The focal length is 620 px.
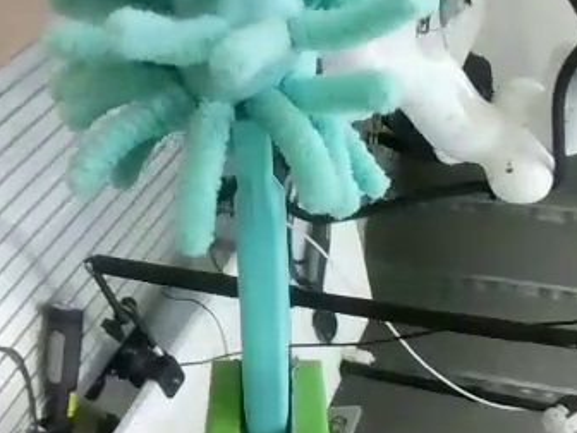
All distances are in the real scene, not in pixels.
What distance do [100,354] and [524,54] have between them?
10.076 ft

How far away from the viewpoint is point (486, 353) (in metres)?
2.808

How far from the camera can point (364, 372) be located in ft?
4.807

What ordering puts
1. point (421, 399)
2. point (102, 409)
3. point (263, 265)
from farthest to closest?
point (421, 399)
point (102, 409)
point (263, 265)

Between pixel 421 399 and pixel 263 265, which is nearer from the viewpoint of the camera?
pixel 263 265

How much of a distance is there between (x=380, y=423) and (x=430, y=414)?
0.755ft

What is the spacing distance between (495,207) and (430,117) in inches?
107.41

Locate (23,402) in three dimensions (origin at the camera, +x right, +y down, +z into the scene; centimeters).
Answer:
(-35.4, 24.8, 75.6)

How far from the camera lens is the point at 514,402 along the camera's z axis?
4.267 feet

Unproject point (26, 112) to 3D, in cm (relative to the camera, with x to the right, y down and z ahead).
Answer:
(-33.0, -13.4, 73.6)

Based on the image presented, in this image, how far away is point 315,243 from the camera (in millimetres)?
1237

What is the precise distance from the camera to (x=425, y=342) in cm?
294.8

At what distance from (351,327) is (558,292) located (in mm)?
1892

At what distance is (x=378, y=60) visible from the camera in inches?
30.04

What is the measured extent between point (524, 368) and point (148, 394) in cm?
230.1

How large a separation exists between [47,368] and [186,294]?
0.848ft

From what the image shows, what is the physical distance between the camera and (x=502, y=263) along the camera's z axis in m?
3.141

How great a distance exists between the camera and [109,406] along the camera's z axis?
2.732 ft

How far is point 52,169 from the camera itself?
78.7 centimetres

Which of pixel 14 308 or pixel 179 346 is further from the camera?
pixel 179 346

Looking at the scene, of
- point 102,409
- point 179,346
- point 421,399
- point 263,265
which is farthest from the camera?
point 421,399

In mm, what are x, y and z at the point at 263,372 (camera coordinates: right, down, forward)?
(-5, 31, 120)

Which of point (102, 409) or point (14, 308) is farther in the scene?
point (102, 409)
